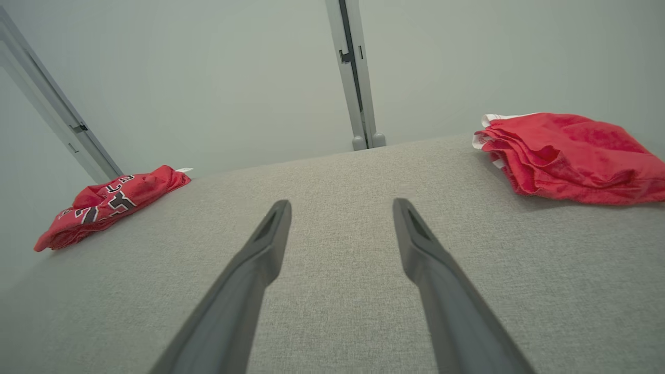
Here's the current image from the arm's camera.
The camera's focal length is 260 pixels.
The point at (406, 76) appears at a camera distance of 73.9cm.
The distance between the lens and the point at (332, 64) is 74.4cm.
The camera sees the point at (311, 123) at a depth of 85.1cm.
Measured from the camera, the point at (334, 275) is 26.1cm away.
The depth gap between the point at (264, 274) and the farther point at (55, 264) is 34.1cm.
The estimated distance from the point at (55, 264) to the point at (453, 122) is 99.9cm.
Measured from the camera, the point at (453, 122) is 79.8cm away.
